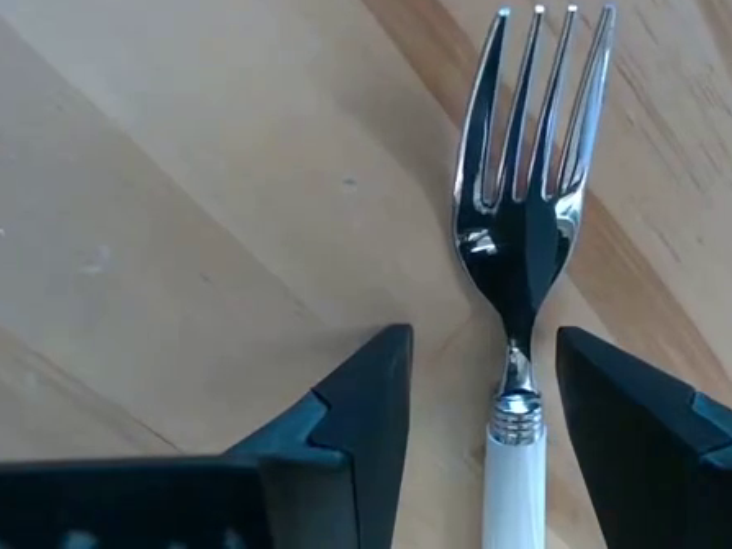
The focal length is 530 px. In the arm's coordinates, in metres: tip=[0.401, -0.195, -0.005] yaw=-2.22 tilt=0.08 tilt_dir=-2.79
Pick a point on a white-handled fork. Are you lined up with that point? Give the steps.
White-handled fork: at (531, 271)
Going straight down, the gripper lands at: (496, 344)
Error right in the picture ≈ 0.005 m
Error up in the picture ≈ 0.019 m
Picture right, in the arm's axes = (cos(yaw), sin(yaw)) = (cos(-2.22), sin(-2.22)) = (-0.605, -0.797)
Picture up, in the arm's axes = (-sin(yaw), cos(yaw)) = (0.797, -0.605)
Move = error right · picture right + error up · picture up = 0.005 · (-0.605, -0.797) + 0.019 · (0.797, -0.605) = (0.012, -0.015) m
Target = tip + move = (0.401, -0.195) + (0.012, -0.015) = (0.413, -0.210) m
Distance to move = √(0.012² + (-0.015)²) = 0.019 m
Lined up (within 0.02 m)? 0.019 < 0.02, so yes
